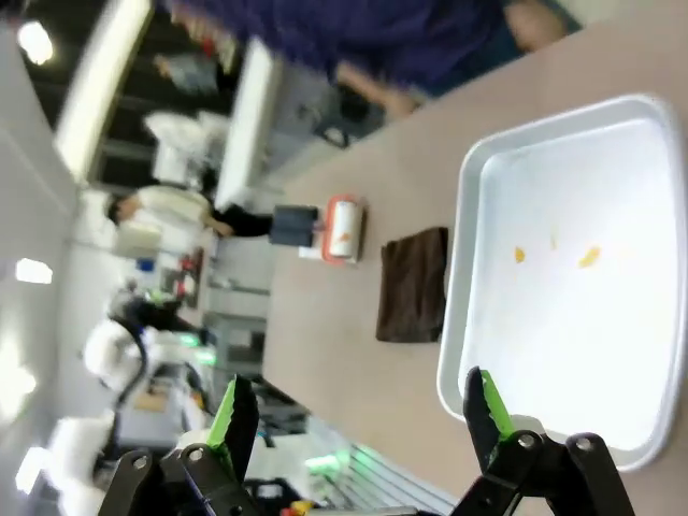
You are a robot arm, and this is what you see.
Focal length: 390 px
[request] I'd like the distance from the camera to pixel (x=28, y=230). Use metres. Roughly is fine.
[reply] 3.2
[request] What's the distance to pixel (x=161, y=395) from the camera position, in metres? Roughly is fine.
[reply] 2.9
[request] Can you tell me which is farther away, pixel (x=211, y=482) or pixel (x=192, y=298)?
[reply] pixel (x=192, y=298)
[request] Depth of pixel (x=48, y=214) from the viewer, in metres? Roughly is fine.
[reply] 3.9
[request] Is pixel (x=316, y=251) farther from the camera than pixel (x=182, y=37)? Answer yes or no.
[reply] No.
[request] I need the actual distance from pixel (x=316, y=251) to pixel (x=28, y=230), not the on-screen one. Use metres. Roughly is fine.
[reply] 4.1
